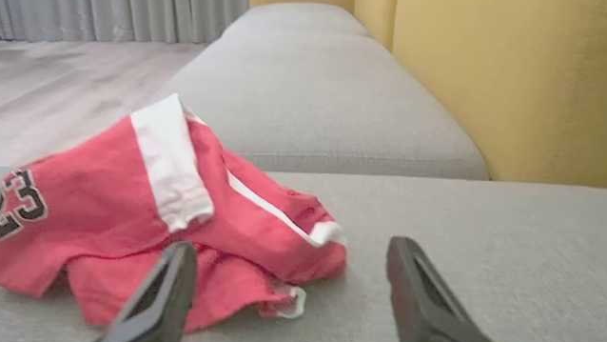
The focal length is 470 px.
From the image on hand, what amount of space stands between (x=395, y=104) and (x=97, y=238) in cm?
62.7

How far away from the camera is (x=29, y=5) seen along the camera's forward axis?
11.647 ft

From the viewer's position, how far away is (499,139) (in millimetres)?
690

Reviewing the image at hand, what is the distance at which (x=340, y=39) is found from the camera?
1.406 metres

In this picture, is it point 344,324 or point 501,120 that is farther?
point 501,120

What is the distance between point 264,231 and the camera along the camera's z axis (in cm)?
24.7

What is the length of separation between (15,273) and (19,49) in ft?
12.064

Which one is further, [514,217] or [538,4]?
[538,4]

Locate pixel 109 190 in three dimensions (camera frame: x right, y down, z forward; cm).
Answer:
(-10.7, 1.1, 25.5)

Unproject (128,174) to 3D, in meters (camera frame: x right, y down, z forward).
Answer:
(-0.097, 0.002, 0.259)

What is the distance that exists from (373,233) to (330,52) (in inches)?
34.92

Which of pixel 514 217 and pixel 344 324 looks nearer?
pixel 344 324

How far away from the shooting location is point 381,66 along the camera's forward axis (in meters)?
1.098

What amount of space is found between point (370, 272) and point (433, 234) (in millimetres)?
77

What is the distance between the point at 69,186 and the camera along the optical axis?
0.253m

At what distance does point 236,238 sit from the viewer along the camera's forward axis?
0.245 meters

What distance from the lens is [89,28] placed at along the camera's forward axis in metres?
3.625

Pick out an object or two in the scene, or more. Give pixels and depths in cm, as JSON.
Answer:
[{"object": "garment", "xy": [149, 218], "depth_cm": 25.5}]
